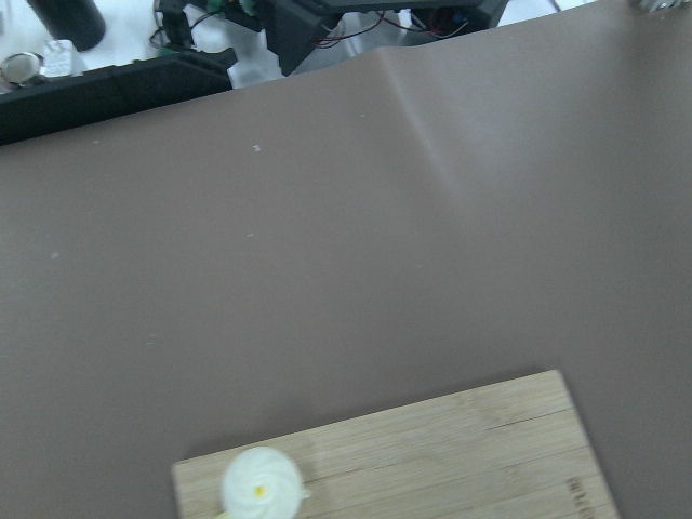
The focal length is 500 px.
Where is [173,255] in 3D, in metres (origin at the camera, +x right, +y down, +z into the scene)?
(-0.160, -0.006, 0.465)

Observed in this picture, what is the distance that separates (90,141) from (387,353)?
1.204 ft

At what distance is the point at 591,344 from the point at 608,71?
0.286m

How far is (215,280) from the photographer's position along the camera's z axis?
0.456 meters

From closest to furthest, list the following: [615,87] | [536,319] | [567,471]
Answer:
1. [567,471]
2. [536,319]
3. [615,87]

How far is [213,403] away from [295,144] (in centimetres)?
25.6

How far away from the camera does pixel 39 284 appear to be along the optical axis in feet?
1.507

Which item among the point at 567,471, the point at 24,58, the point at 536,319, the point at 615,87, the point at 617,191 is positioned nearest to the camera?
the point at 567,471

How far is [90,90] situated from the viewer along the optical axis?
1.680ft

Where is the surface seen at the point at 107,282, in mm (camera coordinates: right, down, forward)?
(-218, 18, 458)

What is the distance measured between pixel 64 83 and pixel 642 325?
1.943 feet

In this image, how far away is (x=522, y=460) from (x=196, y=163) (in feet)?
1.297

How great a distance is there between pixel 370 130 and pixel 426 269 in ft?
0.506

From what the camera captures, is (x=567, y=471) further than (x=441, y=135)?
No

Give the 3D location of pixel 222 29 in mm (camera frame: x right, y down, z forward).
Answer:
(-155, -290, 625)

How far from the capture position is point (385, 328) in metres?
0.439

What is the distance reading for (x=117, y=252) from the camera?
0.467 metres

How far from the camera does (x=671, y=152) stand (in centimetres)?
48.5

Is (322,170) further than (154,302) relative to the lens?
Yes

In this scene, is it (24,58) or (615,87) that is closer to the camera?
(615,87)

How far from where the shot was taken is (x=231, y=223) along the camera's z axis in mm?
474

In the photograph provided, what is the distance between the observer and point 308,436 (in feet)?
1.324

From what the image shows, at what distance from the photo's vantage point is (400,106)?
0.516 meters
